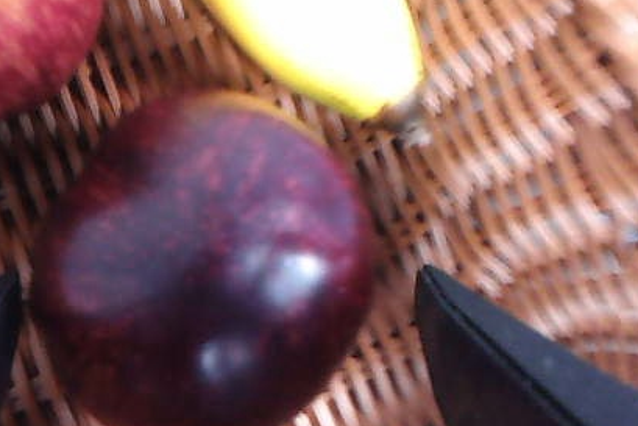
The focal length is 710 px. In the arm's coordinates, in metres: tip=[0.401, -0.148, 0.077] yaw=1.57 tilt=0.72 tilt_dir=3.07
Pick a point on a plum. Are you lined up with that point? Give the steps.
Plum: pixel (206, 267)
Where the gripper would land if lowered vertically: (226, 289)
Gap right in the picture ≈ -0.005 m
Gap up in the picture ≈ 0.000 m
Picture right, in the arm's axes = (cos(yaw), sin(yaw)) = (cos(1.57), sin(1.57)) = (0.001, 1.000)
Picture up, in the arm's axes = (-sin(yaw), cos(yaw)) = (-1.000, 0.001)
Move = gap right × picture right + gap up × picture up = -0.005 × (0.001, 1.000) + 0.000 × (-1.000, 0.001) = (0.000, -0.005) m
Goal = tip + move = (0.401, -0.148) + (0.000, -0.005) = (0.401, -0.153) m
Distance to move = √(0.000² + (-0.005)²) = 0.005 m
Lined up (within 0.02 m)? 0.005 < 0.02, so yes
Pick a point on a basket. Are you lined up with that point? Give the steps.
Basket: pixel (552, 56)
Where the gripper would land if lowered vertically: (226, 289)
Gap right in the picture ≈ 0.064 m
Gap up in the picture ≈ 0.044 m
Picture right, in the arm's axes = (cos(yaw), sin(yaw)) = (cos(1.57), sin(1.57)) = (0.001, 1.000)
Picture up, in the arm's axes = (-sin(yaw), cos(yaw)) = (-1.000, 0.001)
Move = gap right × picture right + gap up × picture up = 0.064 × (0.001, 1.000) + 0.044 × (-1.000, 0.001) = (-0.044, 0.064) m
Goal = tip + move = (0.401, -0.148) + (-0.044, 0.064) = (0.357, -0.084) m
Distance to move = √((-0.044)² + 0.064²) = 0.078 m
Lined up (within 0.02 m)? 0.078 ≥ 0.02, so no
